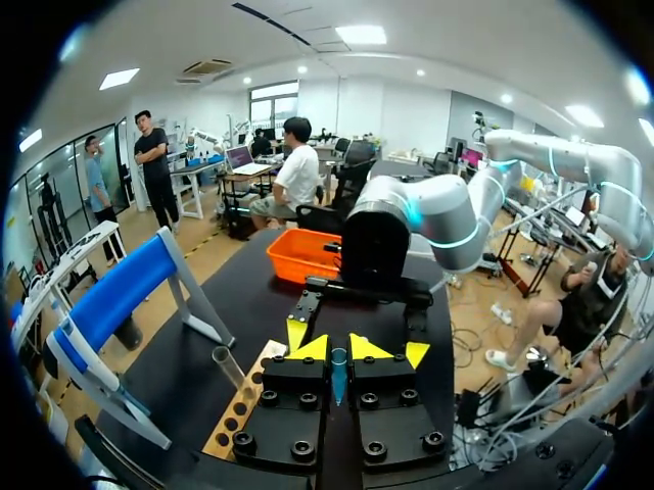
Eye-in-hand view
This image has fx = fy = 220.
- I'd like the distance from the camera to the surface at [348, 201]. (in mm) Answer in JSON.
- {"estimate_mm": 1522}
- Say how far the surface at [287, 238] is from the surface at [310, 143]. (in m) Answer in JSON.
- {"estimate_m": 4.008}
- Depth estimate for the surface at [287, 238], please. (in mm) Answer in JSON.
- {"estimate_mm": 647}
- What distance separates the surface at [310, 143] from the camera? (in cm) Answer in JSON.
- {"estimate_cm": 395.8}
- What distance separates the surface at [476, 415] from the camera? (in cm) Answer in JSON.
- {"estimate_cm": 72.8}
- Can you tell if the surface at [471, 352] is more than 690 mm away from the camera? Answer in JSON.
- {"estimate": true}
